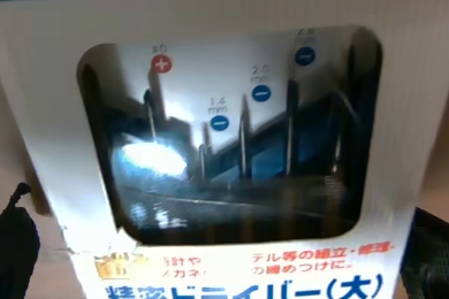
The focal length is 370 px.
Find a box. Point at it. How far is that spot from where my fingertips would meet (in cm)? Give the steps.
Where the fingertips would meet: pixel (211, 239), depth ~ 9.5 cm
Box: pixel (223, 32), depth ~ 5.6 cm
Ahead = object depth - fingertip depth = 5.6 - 9.5 = -3.9 cm
Right of the fingertips ~ 0.2 cm
Down from the fingertips ~ -4.5 cm
Straight-line distance = sqrt(ahead**2 + right**2 + down**2) = sqrt((-3.9)**2 + 0.2**2 + (-4.5)**2) = 6.0 cm
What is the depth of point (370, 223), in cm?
7.5
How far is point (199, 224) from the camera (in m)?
0.078
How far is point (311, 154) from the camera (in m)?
0.080
